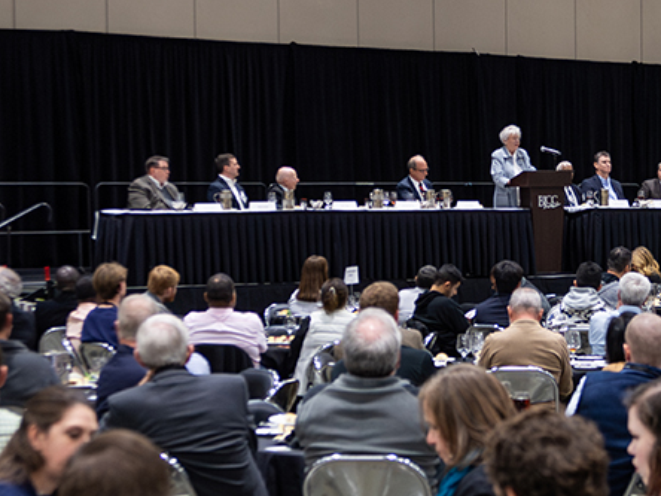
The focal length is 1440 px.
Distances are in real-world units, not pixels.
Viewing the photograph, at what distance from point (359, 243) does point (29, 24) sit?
15.0 feet

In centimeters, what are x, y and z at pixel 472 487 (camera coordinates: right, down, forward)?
(38, 64, 379)

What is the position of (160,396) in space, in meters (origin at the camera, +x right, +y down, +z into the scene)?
(-0.62, 0.55, 5.42)

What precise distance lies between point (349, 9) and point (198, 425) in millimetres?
12404

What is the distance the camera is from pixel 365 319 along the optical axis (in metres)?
5.38

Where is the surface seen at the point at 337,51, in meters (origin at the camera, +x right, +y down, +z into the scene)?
(0.10, -2.26, 16.97)

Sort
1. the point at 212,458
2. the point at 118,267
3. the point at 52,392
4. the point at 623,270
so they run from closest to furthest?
the point at 52,392, the point at 212,458, the point at 118,267, the point at 623,270

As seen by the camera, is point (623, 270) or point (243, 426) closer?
point (243, 426)

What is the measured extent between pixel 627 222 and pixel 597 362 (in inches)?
265

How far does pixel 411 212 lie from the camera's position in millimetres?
14293

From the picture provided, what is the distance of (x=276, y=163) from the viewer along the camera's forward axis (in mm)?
16745

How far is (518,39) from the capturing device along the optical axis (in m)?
18.1

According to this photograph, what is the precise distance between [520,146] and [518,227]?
123 inches

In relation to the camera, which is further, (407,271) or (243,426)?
(407,271)

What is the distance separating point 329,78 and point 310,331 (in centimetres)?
875

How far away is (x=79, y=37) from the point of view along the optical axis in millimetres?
15912

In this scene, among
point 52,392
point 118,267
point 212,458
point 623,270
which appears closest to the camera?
point 52,392

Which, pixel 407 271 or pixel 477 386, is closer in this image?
pixel 477 386

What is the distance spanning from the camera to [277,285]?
13734mm

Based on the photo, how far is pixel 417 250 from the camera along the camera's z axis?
14273 millimetres

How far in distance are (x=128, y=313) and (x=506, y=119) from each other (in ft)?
36.6

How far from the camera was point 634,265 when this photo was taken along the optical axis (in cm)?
1211

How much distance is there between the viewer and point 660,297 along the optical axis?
40.1 ft
